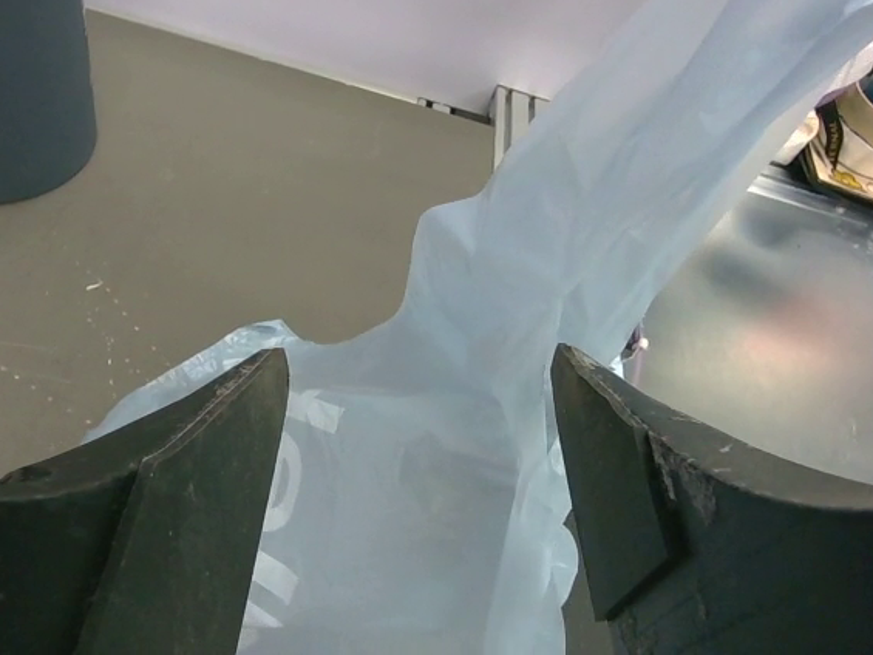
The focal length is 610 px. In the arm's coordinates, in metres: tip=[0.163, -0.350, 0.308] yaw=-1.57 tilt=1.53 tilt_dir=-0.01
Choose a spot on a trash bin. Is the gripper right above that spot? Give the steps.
Trash bin: at (0, 90)
Where the gripper would land: (314, 588)
Gap right in the picture ≈ -0.246 m
Gap up in the picture ≈ 0.267 m
Picture right, in the arm's axes = (cos(yaw), sin(yaw)) = (cos(-1.57), sin(-1.57)) = (0.001, -1.000)
Picture up, in the arm's axes = (-sin(yaw), cos(yaw)) = (1.000, 0.001)
Move = gap right · picture right + gap up · picture up = -0.246 · (0.001, -1.000) + 0.267 · (1.000, 0.001) = (0.267, 0.246) m
Target = tip + move = (0.163, -0.350) + (0.267, 0.246) = (0.430, -0.104) m
Distance to move = √(0.267² + 0.246²) = 0.363 m
Lined up (within 0.02 m)? 0.363 ≥ 0.02, so no
